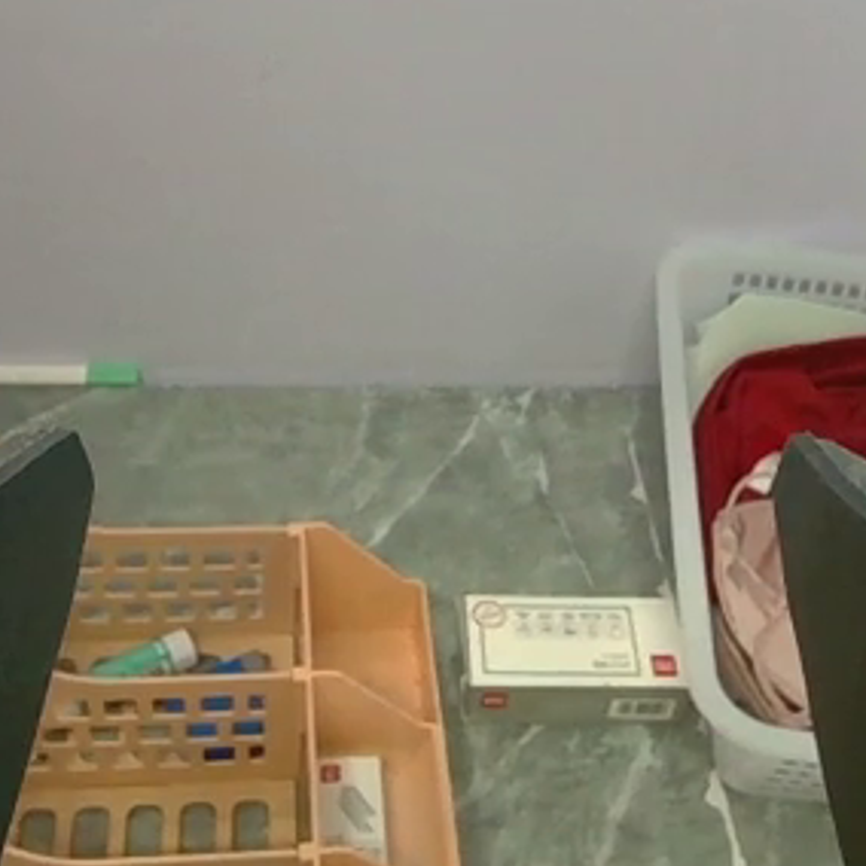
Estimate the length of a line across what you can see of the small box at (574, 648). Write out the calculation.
Actual span ≈ 6.0 cm
Opposite edges: (574, 599), (574, 721)
Apparent span = 721 − 599 = 122 px
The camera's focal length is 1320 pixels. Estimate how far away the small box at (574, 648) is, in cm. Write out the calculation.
Distance = focal length × actual span / apparent span = 1320 × 6.0 / 122 = 64.9 cm
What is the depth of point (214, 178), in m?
0.737
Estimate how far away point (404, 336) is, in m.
0.822
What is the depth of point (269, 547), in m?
0.630
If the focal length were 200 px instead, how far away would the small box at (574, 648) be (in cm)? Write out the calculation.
Distance = focal length × actual span / apparent span = 200 × 6.0 / 122 = 9.8 cm
